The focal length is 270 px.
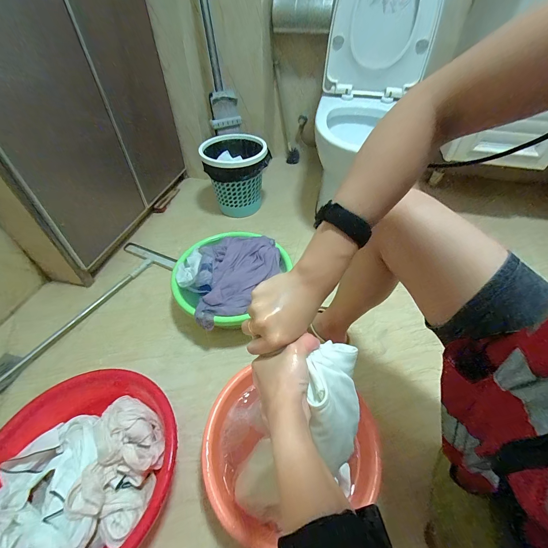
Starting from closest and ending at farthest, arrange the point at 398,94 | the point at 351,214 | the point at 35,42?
the point at 351,214
the point at 35,42
the point at 398,94

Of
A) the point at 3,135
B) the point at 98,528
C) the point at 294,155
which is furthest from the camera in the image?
the point at 294,155

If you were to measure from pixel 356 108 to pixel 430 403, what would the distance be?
1.06 meters

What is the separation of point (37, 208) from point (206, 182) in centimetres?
75.3

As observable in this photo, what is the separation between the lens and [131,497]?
1.748ft

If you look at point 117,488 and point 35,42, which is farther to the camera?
point 35,42

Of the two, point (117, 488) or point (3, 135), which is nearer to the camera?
point (117, 488)

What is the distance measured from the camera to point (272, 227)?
122.6cm

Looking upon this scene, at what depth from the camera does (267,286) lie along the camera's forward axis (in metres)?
0.32

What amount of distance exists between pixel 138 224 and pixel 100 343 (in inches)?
19.93

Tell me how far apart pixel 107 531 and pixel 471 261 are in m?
1.51

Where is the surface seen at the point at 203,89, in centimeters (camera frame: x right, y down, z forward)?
(-30.0, -78.7, 115.4)

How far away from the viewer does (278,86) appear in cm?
130.4

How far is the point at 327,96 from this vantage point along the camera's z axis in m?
1.06

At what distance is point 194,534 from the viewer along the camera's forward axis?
54.0 centimetres

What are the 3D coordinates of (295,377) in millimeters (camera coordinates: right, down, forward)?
(22, 106, 279)

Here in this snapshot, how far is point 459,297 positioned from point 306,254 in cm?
123.7

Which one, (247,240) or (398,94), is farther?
(398,94)

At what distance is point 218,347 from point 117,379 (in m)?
0.26

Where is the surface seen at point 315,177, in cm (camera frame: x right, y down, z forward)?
(21.2, -48.7, 136.9)

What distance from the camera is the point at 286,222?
4.137 feet

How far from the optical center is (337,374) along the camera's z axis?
0.32 meters

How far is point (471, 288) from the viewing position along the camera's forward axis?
1.22 meters
